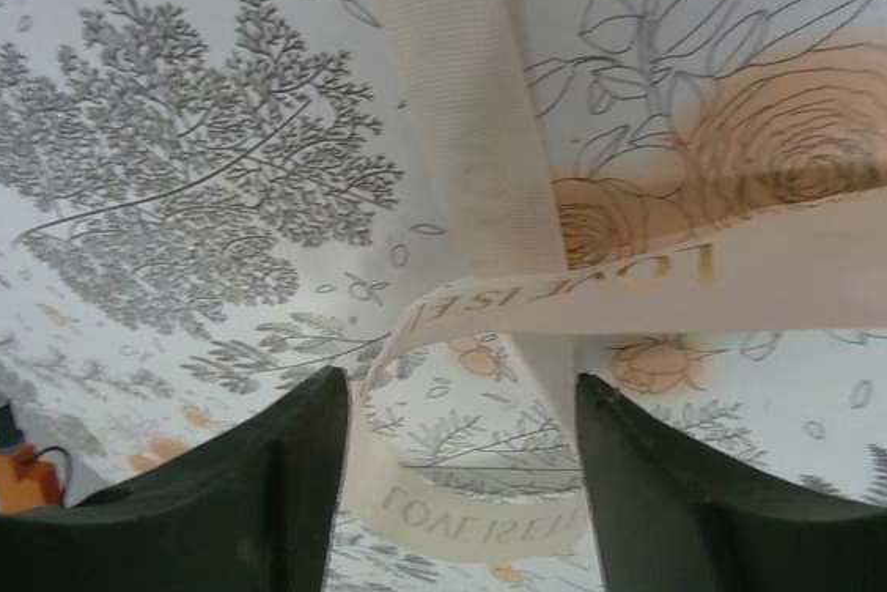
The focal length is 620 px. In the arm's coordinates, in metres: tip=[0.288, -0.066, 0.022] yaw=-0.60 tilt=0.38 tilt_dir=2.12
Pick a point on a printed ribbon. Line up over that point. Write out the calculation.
Printed ribbon: at (477, 131)
Spot straight below the gripper: (480, 341)
Offset right in the image ≈ 0.000 m
Offset up in the image ≈ 0.060 m
Image right, in the arm's axes = (cos(yaw), sin(yaw)) = (cos(-0.60), sin(-0.60)) = (0.825, -0.565)
Image up, in the arm's axes = (-sin(yaw), cos(yaw)) = (0.565, 0.825)
Move = offset right × image right + offset up × image up = 0.000 × (0.825, -0.565) + 0.060 × (0.565, 0.825) = (0.034, 0.049) m
Goal = tip + move = (0.288, -0.066) + (0.034, 0.049) = (0.322, -0.017) m
Distance to move = √(0.034² + 0.049²) = 0.060 m
Lined up before moving (within 0.02 m)? 0.060 ≥ 0.02, so no
